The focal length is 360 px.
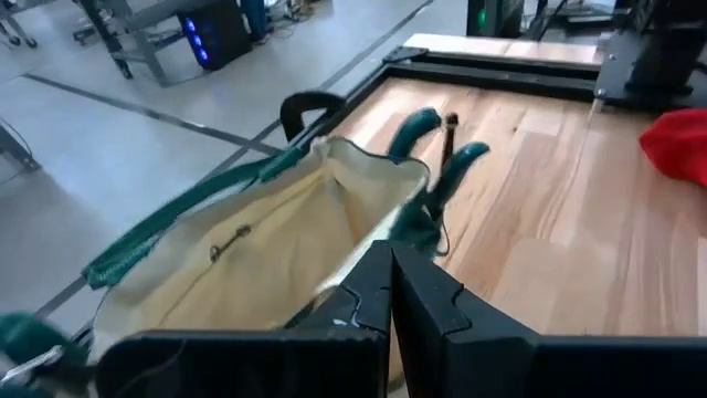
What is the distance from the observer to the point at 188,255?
0.20m

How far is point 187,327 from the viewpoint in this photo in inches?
8.21

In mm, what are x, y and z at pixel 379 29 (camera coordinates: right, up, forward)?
(214, 1558, 3219)

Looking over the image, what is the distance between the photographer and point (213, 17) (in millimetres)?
2890

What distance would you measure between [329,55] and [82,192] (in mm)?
2007

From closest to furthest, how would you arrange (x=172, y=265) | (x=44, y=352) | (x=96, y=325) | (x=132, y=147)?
1. (x=44, y=352)
2. (x=96, y=325)
3. (x=172, y=265)
4. (x=132, y=147)

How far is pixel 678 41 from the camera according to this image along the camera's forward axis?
0.39 m

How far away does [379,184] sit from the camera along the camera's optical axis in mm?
233

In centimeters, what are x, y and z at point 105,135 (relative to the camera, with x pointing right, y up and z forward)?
(-178.3, 47.4, 252.6)

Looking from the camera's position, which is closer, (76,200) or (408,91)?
(408,91)

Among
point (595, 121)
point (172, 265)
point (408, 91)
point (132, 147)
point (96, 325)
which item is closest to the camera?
point (96, 325)

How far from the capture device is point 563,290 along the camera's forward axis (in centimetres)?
29.1

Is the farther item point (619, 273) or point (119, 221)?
point (119, 221)

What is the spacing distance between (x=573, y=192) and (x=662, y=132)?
0.09 meters

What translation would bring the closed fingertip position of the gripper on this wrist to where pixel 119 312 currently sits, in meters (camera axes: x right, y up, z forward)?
(-0.122, -0.033, 0.058)

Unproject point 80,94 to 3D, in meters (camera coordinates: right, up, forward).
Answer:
(-2.477, 0.965, 3.181)

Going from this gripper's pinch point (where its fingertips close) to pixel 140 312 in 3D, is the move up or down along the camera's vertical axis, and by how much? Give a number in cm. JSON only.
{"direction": "down", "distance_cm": 3.6}

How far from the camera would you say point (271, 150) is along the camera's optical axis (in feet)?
6.79

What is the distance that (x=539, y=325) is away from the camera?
0.27m

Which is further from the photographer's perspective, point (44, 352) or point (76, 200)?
point (76, 200)

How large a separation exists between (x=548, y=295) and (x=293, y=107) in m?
0.41

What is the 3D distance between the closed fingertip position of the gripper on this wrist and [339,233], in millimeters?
178

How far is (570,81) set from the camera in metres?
0.49

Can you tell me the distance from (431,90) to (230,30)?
9.919ft

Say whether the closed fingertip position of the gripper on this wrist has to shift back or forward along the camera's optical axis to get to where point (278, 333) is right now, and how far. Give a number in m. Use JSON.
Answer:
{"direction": "back", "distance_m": 0.073}

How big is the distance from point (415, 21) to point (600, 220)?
11.037ft

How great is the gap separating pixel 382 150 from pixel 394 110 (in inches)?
4.02
